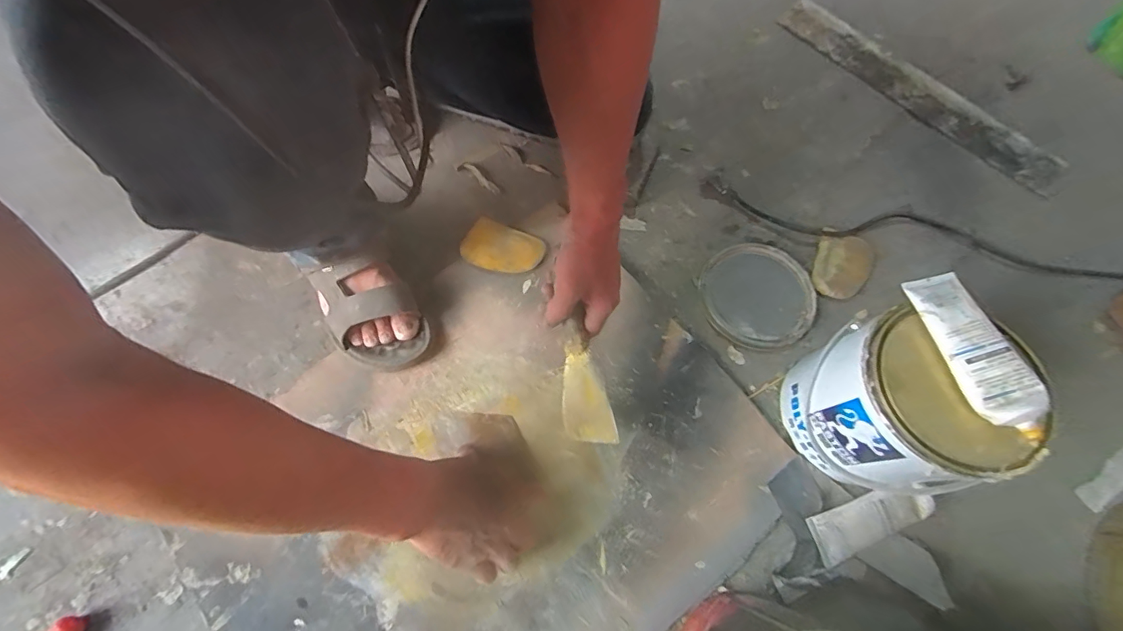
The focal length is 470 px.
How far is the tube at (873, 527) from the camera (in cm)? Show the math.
Edge pixels: (816, 545), (932, 496)
Actual size ≈ 12.9 cm
Size in pixels = √((932 - 816)² + (545 - 496)²) = 126 px
Distance = focal length · actual size / size in pixels = 470 · 12.9 / 126 = 48.1 cm
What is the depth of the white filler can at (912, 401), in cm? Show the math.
Edge pixels: (834, 335), (1017, 476)
Actual size ≈ 22.4 cm
Size in pixels = √((1017 - 834)² + (476 - 335)²) = 231 px
Distance = focal length · actual size / size in pixels = 470 · 22.4 / 231 = 45.6 cm
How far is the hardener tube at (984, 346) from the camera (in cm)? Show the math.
Edge pixels: (917, 279), (1035, 436)
Actual size ≈ 16.1 cm
Size in pixels = √((1035 - 917)² + (436 - 279)²) = 196 px
Distance = focal length · actual size / size in pixels = 470 · 16.1 / 196 = 38.6 cm
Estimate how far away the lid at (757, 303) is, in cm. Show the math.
Edge pixels: (701, 295), (817, 295)
Actual size ≈ 14.5 cm
Size in pixels = 817 - 701 = 116 px
Distance = focal length · actual size / size in pixels = 470 · 14.5 / 116 = 58.8 cm
